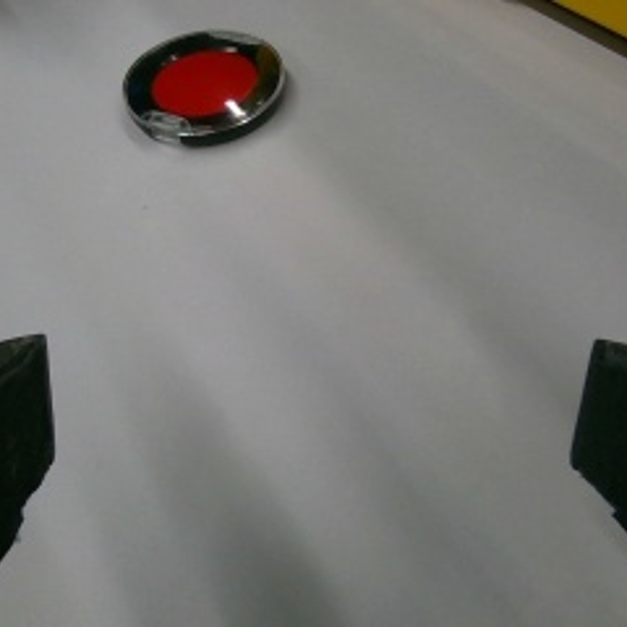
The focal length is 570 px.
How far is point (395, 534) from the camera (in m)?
0.13
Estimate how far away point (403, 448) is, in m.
0.14
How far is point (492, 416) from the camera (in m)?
0.14
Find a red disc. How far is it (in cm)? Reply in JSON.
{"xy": [207, 79], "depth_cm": 21.4}
